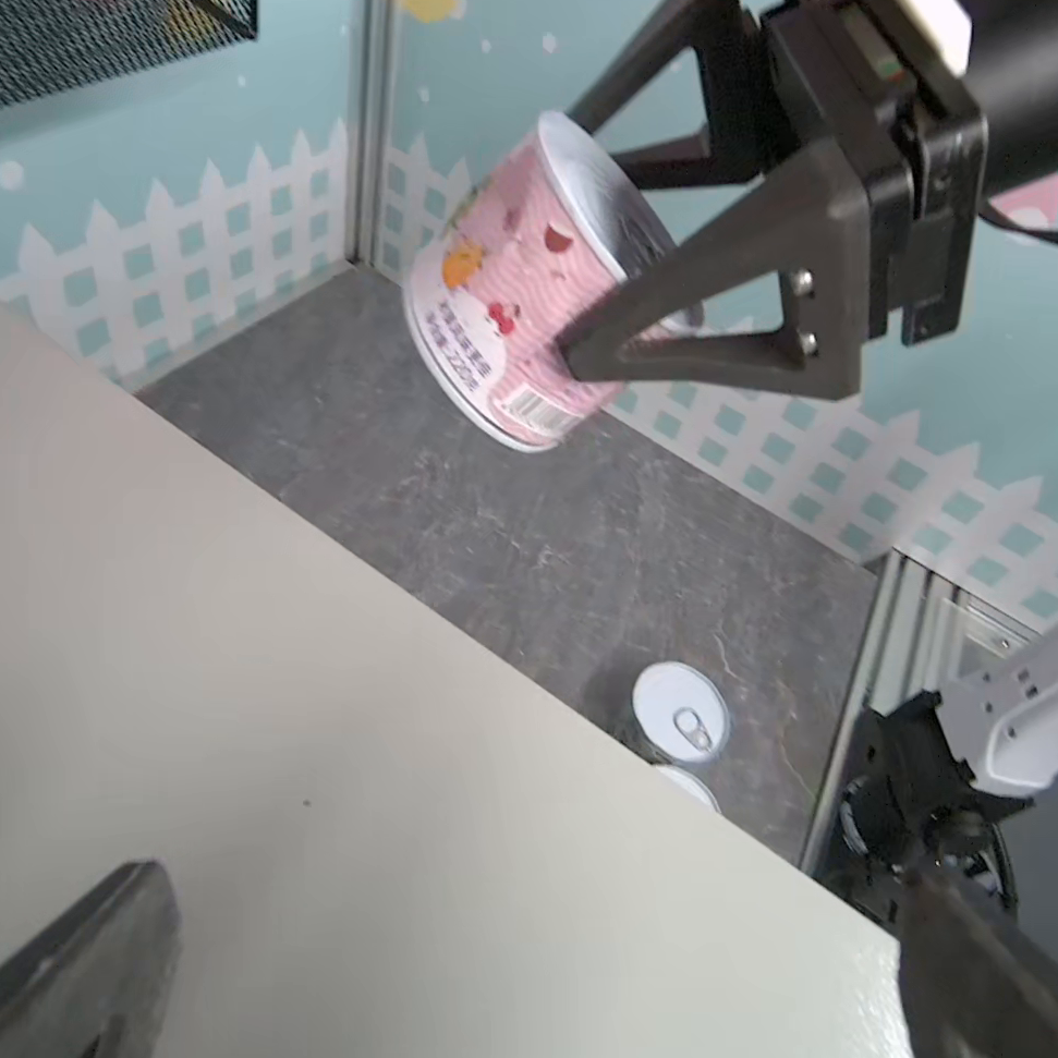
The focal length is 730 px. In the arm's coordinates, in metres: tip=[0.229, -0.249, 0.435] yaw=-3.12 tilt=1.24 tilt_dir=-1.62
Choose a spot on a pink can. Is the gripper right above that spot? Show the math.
Pink can: at (491, 316)
Where the gripper would land: (447, 1038)
Gap right in the image ≈ -0.005 m, after correcting for the viewing angle (in raw pixels, the point is right of the landing spot)
Gap up in the image ≈ 0.150 m
Image right, in the arm's axes = (cos(yaw), sin(yaw)) = (cos(-3.12), sin(-3.12)) = (-1.000, -0.022)
Image up, in the arm's axes = (-sin(yaw), cos(yaw)) = (0.022, -1.000)
Move = gap right · image right + gap up · image up = -0.005 · (-1.000, -0.022) + 0.150 · (0.022, -1.000) = (0.008, -0.150) m
New position = tip + move = (0.229, -0.249) + (0.008, -0.150) = (0.237, -0.399) m
Length of the move = √(0.008² + (-0.150)²) = 0.150 m
Lined up (within 0.02 m)? 0.150 ≥ 0.02, so no
